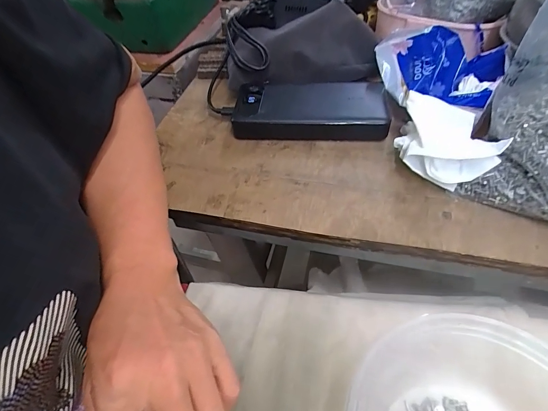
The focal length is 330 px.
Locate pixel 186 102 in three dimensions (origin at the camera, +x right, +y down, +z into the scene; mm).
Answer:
(-104, -122, 391)

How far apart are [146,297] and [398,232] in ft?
0.621

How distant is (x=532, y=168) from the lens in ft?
0.794

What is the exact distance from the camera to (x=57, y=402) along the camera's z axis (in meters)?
0.202

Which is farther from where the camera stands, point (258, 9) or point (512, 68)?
point (258, 9)

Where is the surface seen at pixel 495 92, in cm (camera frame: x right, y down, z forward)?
(18.7, -9.5, 27.7)

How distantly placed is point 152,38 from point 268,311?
493 mm

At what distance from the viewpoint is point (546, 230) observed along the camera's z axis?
0.251 m

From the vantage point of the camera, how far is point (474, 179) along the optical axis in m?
0.265

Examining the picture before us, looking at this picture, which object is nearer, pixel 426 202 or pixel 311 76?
pixel 426 202

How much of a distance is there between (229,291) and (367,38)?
332 millimetres

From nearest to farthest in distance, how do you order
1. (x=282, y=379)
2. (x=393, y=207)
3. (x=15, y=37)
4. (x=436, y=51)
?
(x=15, y=37) → (x=282, y=379) → (x=393, y=207) → (x=436, y=51)

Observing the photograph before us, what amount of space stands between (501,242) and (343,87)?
20.5cm

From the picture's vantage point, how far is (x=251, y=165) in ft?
1.044

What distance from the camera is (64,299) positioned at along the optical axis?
175 mm

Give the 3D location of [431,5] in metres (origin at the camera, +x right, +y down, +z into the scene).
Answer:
(0.180, -0.229, 0.375)

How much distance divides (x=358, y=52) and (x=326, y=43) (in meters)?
0.038

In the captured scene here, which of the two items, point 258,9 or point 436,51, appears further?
point 258,9

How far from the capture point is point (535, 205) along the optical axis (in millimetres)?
243

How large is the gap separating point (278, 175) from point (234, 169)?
0.141ft

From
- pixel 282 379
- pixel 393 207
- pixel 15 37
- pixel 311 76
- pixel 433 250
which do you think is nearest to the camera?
pixel 15 37

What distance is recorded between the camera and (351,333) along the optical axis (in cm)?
23.3

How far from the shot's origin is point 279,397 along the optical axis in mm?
211
